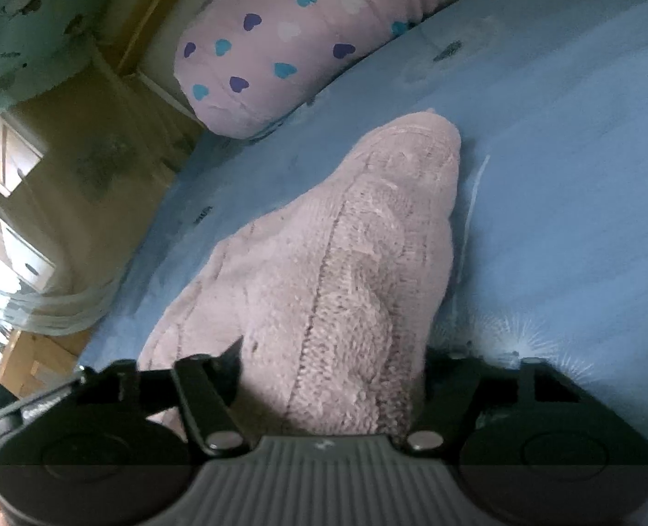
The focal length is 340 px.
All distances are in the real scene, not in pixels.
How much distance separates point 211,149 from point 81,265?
68.2cm

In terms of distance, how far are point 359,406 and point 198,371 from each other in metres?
0.04

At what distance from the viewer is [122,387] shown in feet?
0.23

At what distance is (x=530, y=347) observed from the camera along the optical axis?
112 millimetres

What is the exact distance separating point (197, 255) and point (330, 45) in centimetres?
46.1

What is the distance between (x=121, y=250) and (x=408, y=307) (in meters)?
1.18

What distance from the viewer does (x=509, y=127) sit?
7.44 inches

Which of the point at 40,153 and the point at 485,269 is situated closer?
the point at 485,269

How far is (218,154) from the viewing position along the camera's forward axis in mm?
1200

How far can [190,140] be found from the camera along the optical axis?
1397mm

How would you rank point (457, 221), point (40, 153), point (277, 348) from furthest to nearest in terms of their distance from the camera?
point (40, 153) → point (457, 221) → point (277, 348)

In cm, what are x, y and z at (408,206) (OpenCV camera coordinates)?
(3.5, -2.3, 13.8)

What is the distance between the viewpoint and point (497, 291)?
0.455 ft

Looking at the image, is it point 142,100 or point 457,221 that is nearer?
point 457,221

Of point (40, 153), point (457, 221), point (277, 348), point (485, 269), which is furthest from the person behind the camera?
point (40, 153)

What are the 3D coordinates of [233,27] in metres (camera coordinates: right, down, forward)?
(-0.188, -0.485, 0.569)

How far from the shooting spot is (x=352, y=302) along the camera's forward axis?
4.08 inches

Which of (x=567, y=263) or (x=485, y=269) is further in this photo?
(x=485, y=269)

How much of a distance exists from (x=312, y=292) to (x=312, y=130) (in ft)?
1.56

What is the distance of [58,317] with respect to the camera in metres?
0.79

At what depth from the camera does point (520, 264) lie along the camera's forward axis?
0.14m

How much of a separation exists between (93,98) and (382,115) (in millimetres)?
1285

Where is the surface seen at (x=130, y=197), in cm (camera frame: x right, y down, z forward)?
(-71.9, -24.4, 111.5)
